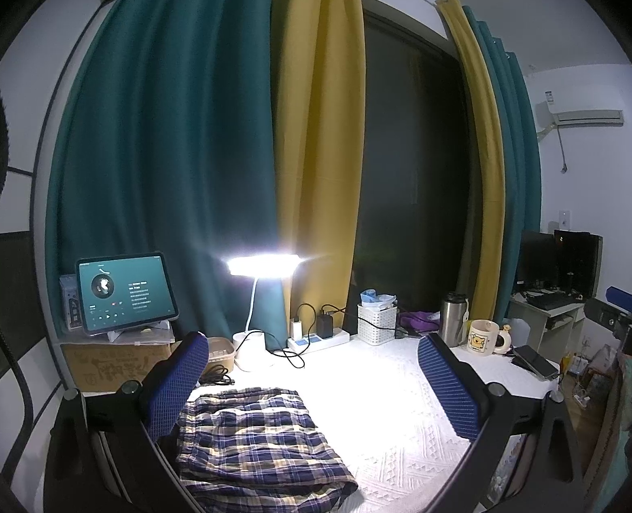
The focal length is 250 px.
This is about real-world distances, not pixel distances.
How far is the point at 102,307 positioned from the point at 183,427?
0.317 meters

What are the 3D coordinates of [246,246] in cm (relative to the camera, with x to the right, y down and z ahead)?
(-16.3, -2.3, 56.3)

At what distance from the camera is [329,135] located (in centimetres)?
61.2

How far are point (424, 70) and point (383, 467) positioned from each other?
56.12 inches

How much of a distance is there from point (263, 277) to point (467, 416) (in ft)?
1.811

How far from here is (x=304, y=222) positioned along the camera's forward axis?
677 mm

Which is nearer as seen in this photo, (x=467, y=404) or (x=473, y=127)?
(x=467, y=404)

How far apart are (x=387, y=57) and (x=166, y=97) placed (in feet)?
2.956

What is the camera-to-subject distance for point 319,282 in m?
0.726

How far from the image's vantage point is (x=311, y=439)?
32.9 cm

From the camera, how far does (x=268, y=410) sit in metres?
0.363

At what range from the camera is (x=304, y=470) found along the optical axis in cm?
24.3

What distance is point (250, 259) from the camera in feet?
1.562

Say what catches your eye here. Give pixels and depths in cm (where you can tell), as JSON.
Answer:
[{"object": "white tablecloth", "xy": [396, 408], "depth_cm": 42.2}, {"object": "phone", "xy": [535, 360]}, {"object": "lit desk lamp", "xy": [260, 267], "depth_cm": 49.8}]

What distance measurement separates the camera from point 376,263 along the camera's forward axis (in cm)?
84.7

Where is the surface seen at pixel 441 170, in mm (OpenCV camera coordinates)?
(539, -374, 924)

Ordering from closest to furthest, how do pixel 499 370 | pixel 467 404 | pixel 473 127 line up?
1. pixel 467 404
2. pixel 499 370
3. pixel 473 127

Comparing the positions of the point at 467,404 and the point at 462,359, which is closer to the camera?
the point at 467,404
